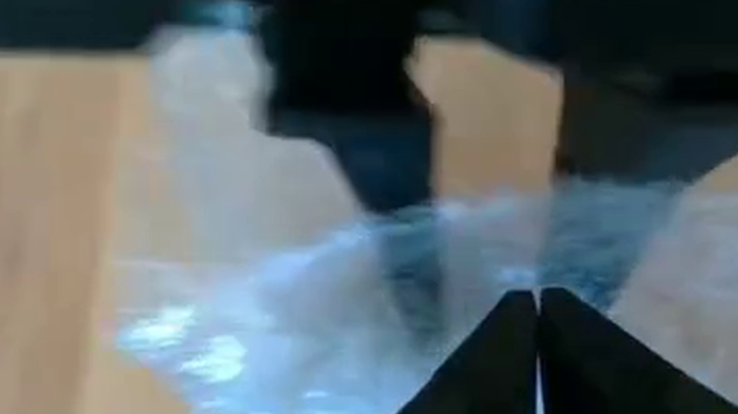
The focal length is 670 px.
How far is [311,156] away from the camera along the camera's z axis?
296 mm

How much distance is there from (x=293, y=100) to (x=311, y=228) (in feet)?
0.530

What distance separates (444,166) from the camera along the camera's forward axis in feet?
0.950

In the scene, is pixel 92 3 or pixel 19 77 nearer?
pixel 92 3

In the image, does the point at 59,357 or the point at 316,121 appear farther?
the point at 59,357

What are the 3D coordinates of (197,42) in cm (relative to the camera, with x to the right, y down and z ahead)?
(-7.3, -7.2, 31.1)

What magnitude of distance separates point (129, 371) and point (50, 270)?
0.172 ft

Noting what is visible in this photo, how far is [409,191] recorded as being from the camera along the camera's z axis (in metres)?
0.147

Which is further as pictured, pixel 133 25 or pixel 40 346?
pixel 40 346

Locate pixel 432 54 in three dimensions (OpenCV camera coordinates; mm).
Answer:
(29, -68, 303)

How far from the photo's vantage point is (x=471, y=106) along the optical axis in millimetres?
295

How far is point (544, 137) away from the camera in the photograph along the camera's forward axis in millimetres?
290

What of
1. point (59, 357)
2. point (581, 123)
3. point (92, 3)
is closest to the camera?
point (92, 3)

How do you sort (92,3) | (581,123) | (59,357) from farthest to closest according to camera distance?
(59,357) → (581,123) → (92,3)

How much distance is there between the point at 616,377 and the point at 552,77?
246 millimetres

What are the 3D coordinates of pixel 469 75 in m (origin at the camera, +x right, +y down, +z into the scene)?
(0.046, -0.059, 0.299)

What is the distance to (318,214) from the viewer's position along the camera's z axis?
28.9 cm

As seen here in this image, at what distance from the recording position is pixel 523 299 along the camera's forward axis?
98 millimetres

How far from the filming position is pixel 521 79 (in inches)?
11.70

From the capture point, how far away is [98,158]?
0.987 feet

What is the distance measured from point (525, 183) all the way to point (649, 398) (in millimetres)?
225

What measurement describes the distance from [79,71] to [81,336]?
11.3cm
